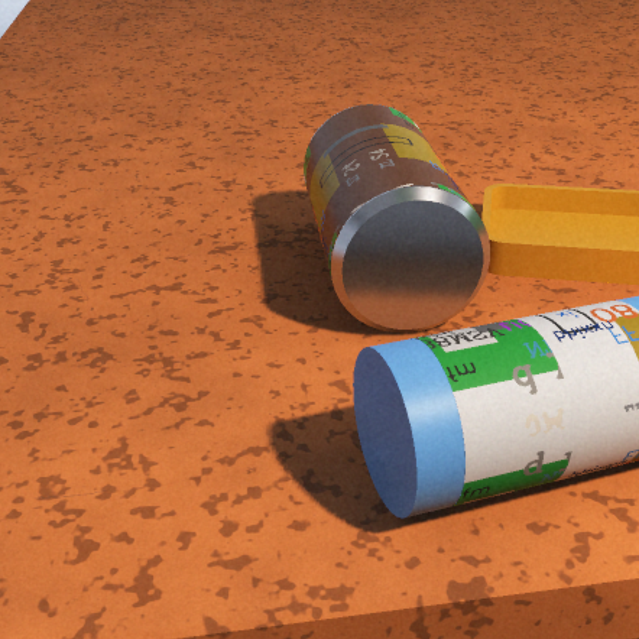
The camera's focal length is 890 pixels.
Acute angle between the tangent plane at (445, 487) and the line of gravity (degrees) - 9 deg
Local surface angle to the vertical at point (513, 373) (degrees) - 58 deg
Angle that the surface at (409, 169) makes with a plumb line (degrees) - 86 deg
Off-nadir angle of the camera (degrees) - 60 deg
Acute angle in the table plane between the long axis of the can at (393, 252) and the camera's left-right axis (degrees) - 84 deg
